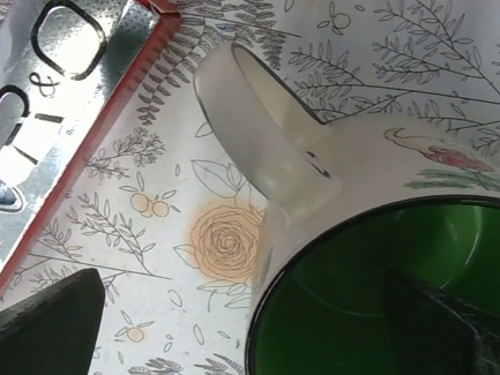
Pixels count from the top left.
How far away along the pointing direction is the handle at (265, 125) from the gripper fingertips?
0.9 inches

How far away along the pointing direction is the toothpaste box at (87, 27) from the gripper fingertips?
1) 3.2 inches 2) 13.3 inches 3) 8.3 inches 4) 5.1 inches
1

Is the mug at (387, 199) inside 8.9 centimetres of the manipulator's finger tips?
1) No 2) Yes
2

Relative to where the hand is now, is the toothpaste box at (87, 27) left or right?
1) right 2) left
2

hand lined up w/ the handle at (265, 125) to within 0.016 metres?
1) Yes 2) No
2

